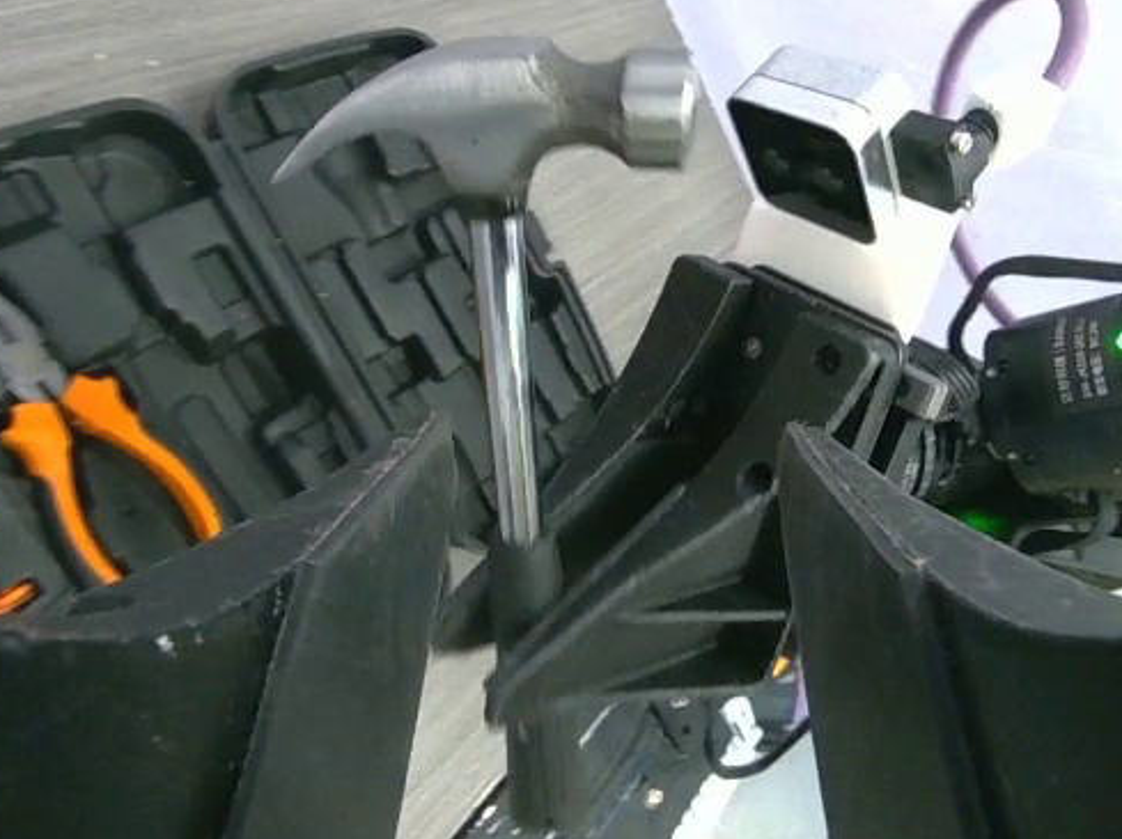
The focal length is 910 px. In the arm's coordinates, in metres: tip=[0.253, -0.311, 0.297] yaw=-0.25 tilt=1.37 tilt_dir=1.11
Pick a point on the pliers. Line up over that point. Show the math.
Pliers: at (53, 397)
Where the gripper would land: (74, 583)
Gap right in the picture ≈ -0.026 m
Gap up in the picture ≈ 0.059 m
Picture right, in the arm's axes = (cos(yaw), sin(yaw)) = (cos(-0.25), sin(-0.25)) = (0.969, -0.247)
Picture up, in the arm's axes = (-sin(yaw), cos(yaw)) = (0.247, 0.969)
Move = gap right · picture right + gap up · picture up = -0.026 · (0.969, -0.247) + 0.059 · (0.247, 0.969) = (-0.011, 0.064) m
New position = tip + move = (0.253, -0.311) + (-0.011, 0.064) = (0.242, -0.247) m
Distance to move = √((-0.011)² + 0.064²) = 0.065 m
Lined up before the move (within 0.02 m)? 0.065 ≥ 0.02, so no
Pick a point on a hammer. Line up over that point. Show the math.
Hammer: at (492, 106)
Where the gripper would land: (74, 583)
Gap right in the picture ≈ -0.032 m, ignoring height (the point only appears right of the landing spot because of the viewpoint)
Gap up in the picture ≈ 0.048 m
Picture right, in the arm's axes = (cos(yaw), sin(yaw)) = (cos(-0.25), sin(-0.25)) = (0.969, -0.247)
Picture up, in the arm's axes = (-sin(yaw), cos(yaw)) = (0.247, 0.969)
Move = gap right · picture right + gap up · picture up = -0.032 · (0.969, -0.247) + 0.048 · (0.247, 0.969) = (-0.019, 0.054) m
New position = tip + move = (0.253, -0.311) + (-0.019, 0.054) = (0.234, -0.257) m
Distance to move = √((-0.019)² + 0.054²) = 0.057 m
Lined up before the move (within 0.02 m)? 0.057 ≥ 0.02, so no
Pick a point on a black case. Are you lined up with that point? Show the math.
Black case: at (287, 324)
Where the gripper would land: (74, 583)
Gap right in the picture ≈ 0.049 m
Gap up in the picture ≈ 0.110 m
Picture right, in the arm's axes = (cos(yaw), sin(yaw)) = (cos(-0.25), sin(-0.25)) = (0.969, -0.247)
Picture up, in the arm's axes = (-sin(yaw), cos(yaw)) = (0.247, 0.969)
Move = gap right · picture right + gap up · picture up = 0.049 · (0.969, -0.247) + 0.110 · (0.247, 0.969) = (0.075, 0.094) m
New position = tip + move = (0.253, -0.311) + (0.075, 0.094) = (0.328, -0.217) m
Distance to move = √(0.075² + 0.094²) = 0.120 m
Lined up (within 0.02 m)? 0.120 ≥ 0.02, so no
